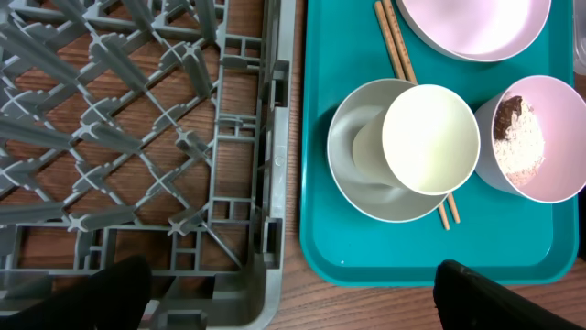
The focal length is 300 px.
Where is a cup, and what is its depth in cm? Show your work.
Position in the image: (430, 137)
Opposite edges: (387, 109), (458, 187)
Size in the image = √((458 − 387)² + (187 − 109)²) = 105 px
True size ≈ 7.3 cm
Distance from the camera = focal length × true size ÷ size in the image = 300 × 7.3 ÷ 105 = 20.9 cm
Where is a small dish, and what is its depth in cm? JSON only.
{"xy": [560, 129], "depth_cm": 29.7}
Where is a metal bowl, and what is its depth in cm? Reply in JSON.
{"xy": [348, 174], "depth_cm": 28.1}
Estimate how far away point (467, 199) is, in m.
0.31
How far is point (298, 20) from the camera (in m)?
0.28
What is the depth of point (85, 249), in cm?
22.4
